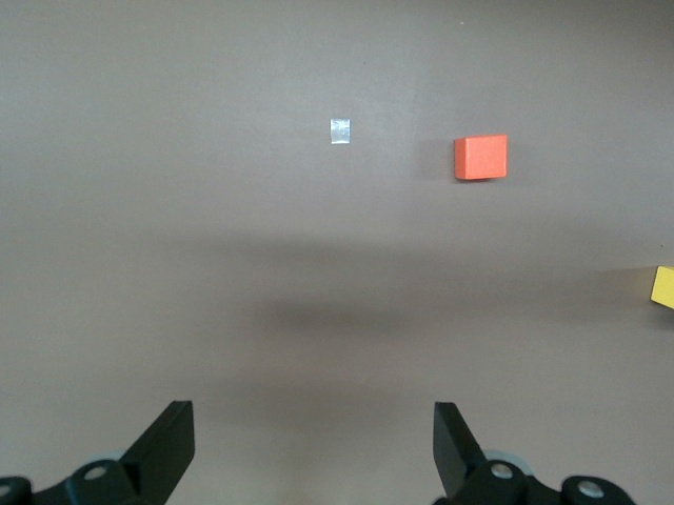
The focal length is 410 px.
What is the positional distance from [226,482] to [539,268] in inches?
22.37

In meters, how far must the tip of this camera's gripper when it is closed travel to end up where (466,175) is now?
0.389

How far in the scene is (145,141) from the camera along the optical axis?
518mm

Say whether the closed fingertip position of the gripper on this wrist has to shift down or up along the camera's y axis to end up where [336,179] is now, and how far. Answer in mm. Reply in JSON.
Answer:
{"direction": "up", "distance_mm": 163}

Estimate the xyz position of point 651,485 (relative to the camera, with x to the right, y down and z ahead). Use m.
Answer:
(0.487, 0.358, 0.636)

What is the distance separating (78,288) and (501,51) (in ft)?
2.093

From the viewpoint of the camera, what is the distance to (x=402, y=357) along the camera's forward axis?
585 millimetres

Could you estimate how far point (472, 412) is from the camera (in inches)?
23.81

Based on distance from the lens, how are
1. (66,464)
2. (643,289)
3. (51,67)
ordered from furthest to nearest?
(66,464) → (643,289) → (51,67)

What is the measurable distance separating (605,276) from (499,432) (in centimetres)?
27.6

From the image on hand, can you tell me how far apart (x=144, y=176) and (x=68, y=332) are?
0.256 metres

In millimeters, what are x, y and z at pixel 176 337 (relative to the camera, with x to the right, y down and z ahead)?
(-233, 114, 578)

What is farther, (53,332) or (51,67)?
(53,332)

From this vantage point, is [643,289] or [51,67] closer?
[51,67]

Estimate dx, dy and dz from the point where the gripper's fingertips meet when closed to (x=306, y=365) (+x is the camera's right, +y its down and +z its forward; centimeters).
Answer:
(-3.8, 9.4, 42.4)

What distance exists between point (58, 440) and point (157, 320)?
0.260 metres

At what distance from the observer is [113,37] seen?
1.608 feet

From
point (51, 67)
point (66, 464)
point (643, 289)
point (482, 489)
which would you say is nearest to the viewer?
point (482, 489)

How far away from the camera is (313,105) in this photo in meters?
0.509

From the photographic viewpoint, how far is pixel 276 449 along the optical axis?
0.621m

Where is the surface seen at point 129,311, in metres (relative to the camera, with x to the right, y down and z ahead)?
(-0.297, 0.077, 0.570)

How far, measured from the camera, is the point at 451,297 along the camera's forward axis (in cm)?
56.6

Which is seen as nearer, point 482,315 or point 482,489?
point 482,489

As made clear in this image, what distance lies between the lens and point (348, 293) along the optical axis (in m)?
0.564

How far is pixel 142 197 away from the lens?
1.751 ft

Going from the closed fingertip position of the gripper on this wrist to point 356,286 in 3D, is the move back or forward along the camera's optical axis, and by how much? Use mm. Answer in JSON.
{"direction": "forward", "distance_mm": 398}

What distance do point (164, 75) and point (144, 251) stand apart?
22.9 cm
